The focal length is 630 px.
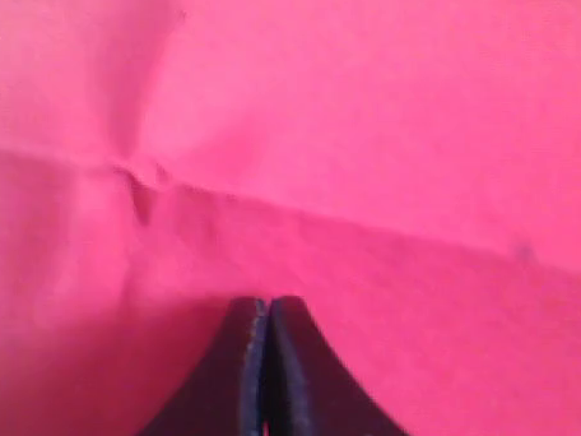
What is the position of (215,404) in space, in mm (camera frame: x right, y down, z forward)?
(-9, 23, 81)

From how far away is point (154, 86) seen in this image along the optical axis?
0.125 meters

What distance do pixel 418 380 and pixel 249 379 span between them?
0.047m

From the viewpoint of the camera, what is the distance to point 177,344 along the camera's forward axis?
4.87 inches

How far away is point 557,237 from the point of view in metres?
0.129

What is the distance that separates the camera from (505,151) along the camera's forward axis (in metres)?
0.131

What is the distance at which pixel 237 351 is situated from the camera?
0.095 metres

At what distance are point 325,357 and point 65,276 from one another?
5.8cm

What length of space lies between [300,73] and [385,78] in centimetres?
1.8

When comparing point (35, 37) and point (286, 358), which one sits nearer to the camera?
point (286, 358)

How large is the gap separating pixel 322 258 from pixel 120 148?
0.046 m

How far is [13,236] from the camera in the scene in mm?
124

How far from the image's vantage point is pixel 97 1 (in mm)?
128

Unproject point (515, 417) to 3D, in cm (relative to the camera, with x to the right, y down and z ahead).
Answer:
(4.2, 3.7, 12.5)

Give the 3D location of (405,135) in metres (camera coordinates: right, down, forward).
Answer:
(0.024, -0.017, 0.130)

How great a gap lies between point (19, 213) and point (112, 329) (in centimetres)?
3.0

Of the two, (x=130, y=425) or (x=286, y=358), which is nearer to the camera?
(x=286, y=358)

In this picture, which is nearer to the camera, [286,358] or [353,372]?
[286,358]

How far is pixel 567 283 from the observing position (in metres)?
0.129

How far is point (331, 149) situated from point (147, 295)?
47 mm

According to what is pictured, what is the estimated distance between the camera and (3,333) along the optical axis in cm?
12.3
